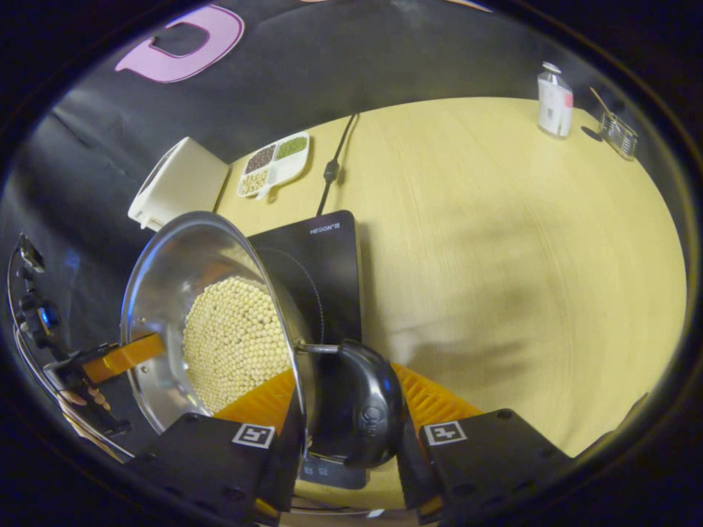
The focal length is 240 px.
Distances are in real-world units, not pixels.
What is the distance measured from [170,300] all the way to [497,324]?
14.99 inches

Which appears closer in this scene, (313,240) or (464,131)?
(313,240)

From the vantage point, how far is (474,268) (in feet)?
0.75

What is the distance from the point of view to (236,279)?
22.3cm

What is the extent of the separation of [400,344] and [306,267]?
135 mm

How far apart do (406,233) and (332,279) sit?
0.369 ft

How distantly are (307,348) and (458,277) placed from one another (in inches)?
7.24

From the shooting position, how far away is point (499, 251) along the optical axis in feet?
0.73

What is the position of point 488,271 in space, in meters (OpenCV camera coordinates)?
(0.146, 0.009, 0.221)

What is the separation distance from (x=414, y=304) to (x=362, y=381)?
0.492ft

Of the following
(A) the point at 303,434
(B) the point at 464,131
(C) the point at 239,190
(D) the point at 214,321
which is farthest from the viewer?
(C) the point at 239,190

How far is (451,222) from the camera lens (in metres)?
0.26

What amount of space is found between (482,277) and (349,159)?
0.28 meters

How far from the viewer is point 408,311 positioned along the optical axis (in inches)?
9.41

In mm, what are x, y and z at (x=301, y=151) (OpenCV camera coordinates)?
(-89, -231, 376)

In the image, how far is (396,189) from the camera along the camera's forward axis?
11.76 inches

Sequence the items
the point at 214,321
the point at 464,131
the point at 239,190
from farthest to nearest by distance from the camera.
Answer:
the point at 239,190 > the point at 464,131 > the point at 214,321

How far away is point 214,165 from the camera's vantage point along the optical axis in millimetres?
427

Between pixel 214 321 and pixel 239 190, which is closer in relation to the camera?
pixel 214 321

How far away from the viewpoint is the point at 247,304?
21.2cm

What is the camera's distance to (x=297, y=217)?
34.7 cm

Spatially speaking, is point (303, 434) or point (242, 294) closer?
point (303, 434)

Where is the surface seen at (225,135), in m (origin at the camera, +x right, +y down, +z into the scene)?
(-0.277, -0.325, 0.393)
